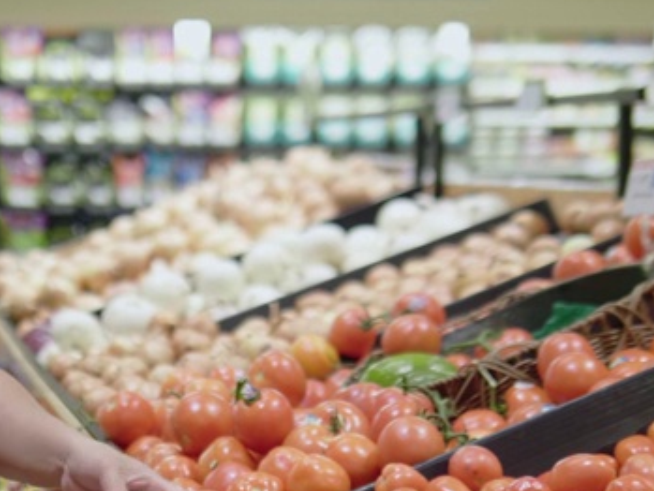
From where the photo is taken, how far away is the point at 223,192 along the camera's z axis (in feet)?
19.7

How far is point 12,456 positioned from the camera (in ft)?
5.51

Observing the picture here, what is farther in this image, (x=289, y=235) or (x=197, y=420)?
(x=289, y=235)

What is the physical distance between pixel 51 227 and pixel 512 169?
3.58m

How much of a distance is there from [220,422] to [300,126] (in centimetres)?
778

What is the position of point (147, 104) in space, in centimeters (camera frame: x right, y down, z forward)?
(-141, -111, 987)

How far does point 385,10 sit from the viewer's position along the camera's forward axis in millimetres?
9819

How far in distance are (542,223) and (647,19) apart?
657 centimetres

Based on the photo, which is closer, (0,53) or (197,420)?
(197,420)

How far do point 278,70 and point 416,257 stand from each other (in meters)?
5.98

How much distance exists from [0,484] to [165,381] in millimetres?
595

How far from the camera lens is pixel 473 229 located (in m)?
4.56

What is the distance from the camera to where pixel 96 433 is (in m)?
2.58

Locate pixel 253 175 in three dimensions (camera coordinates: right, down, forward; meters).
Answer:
(-0.37, -0.35, 6.38)

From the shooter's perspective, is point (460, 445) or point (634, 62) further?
point (634, 62)

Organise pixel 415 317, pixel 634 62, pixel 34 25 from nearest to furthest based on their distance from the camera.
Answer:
pixel 415 317, pixel 34 25, pixel 634 62

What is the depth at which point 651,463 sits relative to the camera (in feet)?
6.53

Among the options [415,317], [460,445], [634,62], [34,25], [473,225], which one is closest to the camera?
[460,445]

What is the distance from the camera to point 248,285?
15.2 ft

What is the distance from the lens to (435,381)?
2.64 m

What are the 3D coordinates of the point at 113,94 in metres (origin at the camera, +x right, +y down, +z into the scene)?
(-1.68, -1.19, 9.89)

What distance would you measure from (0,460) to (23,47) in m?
8.32

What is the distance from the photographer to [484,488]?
2.04 metres
